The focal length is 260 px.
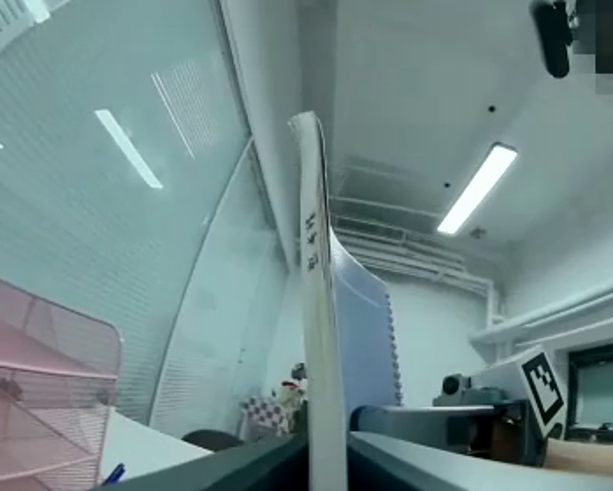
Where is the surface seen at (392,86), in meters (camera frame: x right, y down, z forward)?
(0.731, -1.421, 2.165)

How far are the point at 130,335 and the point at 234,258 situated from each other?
3.119 feet

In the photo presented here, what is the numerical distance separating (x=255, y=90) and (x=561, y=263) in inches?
135.47

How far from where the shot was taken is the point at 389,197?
3.383 meters

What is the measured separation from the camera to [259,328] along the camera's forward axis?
2.531 metres

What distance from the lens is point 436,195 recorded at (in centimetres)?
310.5

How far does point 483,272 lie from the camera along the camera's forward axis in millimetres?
3473

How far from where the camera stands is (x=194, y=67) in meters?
1.001

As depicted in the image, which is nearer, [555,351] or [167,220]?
[167,220]

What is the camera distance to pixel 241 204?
1736 mm

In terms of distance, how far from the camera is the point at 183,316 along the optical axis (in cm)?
118.6

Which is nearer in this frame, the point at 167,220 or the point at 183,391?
the point at 167,220

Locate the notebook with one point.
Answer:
(364, 332)

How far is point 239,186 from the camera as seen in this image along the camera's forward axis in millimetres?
1659

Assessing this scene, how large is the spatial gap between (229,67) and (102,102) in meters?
0.814

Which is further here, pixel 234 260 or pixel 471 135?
pixel 471 135

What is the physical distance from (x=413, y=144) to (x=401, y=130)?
216 millimetres

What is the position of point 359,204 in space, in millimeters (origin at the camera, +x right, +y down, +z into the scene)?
(706, -568, 3572)
